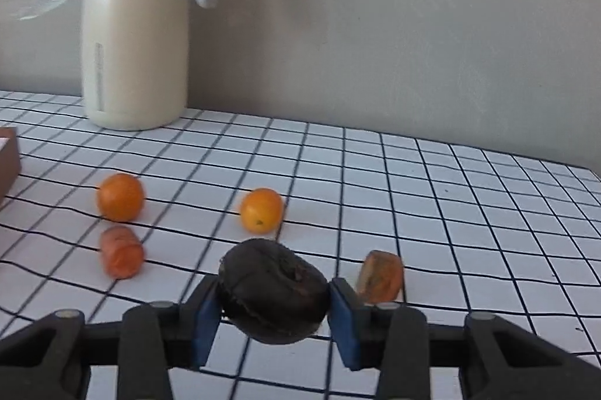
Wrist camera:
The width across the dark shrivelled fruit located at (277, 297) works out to 3.7 centimeters.
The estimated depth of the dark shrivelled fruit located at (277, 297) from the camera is 12.7 centimeters.
